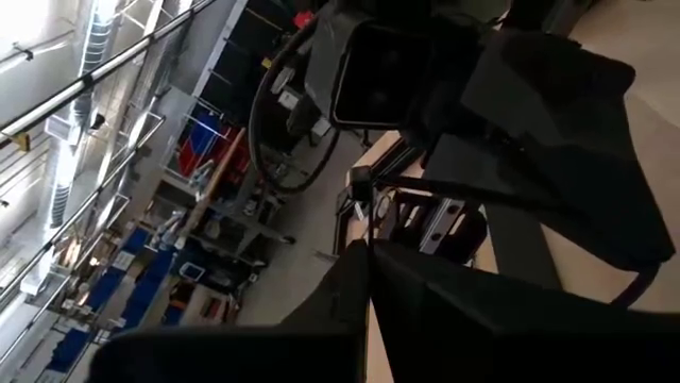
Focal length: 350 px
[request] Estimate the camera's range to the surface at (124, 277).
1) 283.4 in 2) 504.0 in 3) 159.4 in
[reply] 3) 159.4 in
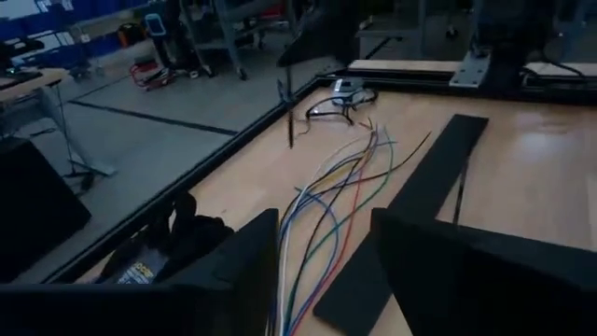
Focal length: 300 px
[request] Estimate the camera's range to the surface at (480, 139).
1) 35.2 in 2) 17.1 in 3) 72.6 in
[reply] 2) 17.1 in
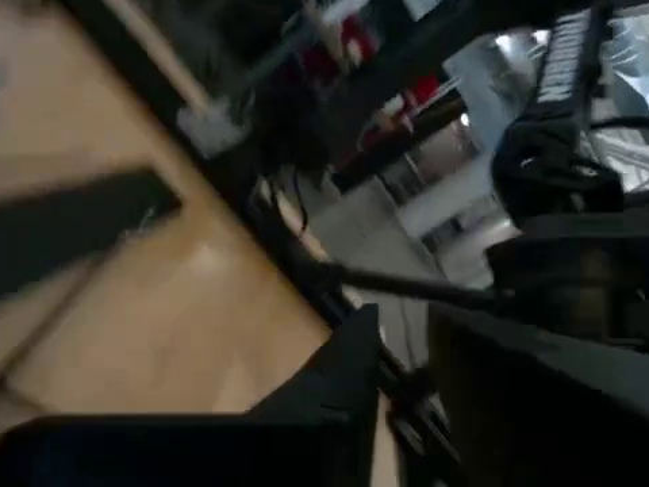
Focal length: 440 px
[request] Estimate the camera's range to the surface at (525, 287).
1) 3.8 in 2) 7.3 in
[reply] 2) 7.3 in
